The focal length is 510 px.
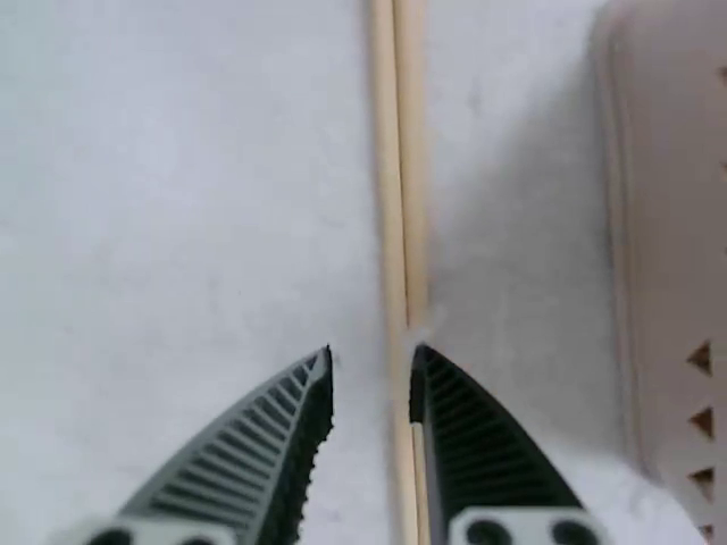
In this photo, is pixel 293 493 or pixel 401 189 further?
pixel 401 189

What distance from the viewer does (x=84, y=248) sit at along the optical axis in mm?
148

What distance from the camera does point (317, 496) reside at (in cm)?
16.2

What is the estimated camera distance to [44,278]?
15.1 centimetres

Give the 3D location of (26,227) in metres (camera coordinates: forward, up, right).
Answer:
(0.148, 0.013, -0.097)

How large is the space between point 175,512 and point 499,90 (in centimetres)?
12.0

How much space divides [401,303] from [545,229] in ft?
0.146

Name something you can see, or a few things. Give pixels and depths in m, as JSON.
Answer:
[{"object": "basket wall", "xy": [665, 227], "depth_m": 0.118}]

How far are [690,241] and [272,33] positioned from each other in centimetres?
11.1

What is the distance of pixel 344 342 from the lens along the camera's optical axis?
150mm

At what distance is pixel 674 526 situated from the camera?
0.157 meters

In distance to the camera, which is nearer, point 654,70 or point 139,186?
point 654,70

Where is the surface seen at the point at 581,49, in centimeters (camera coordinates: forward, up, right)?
(13.2, 5.7, 5.5)

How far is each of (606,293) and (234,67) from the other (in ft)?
0.388

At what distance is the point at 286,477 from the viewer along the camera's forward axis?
0.091 m

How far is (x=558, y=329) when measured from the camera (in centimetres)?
14.6

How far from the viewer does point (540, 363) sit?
0.149 m
